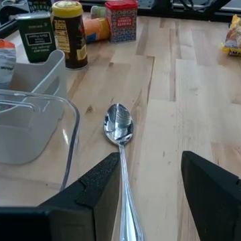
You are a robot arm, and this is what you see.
The distance from the camera to the spoon near (x=118, y=127) is 10.7 in.
Between the point at (x=135, y=33) and the point at (x=76, y=65), the one more in the foreground is the point at (x=76, y=65).
Relative to the camera, the point at (x=174, y=53) sits at a depth of 18.4 in.
The distance from the camera to the point at (x=205, y=142) is 10.7 in.
